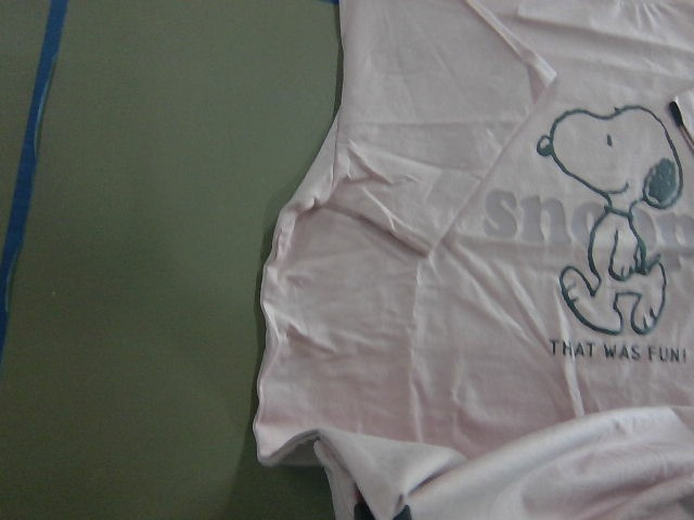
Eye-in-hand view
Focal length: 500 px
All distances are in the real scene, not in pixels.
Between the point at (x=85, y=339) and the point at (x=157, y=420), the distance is 7 centimetres.
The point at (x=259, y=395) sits 31 centimetres from the camera.
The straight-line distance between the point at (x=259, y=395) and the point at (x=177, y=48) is 23 centimetres.
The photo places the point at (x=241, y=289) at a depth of 32 centimetres.
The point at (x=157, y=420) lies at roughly 30 centimetres from the camera.
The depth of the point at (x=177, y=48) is 33 centimetres.
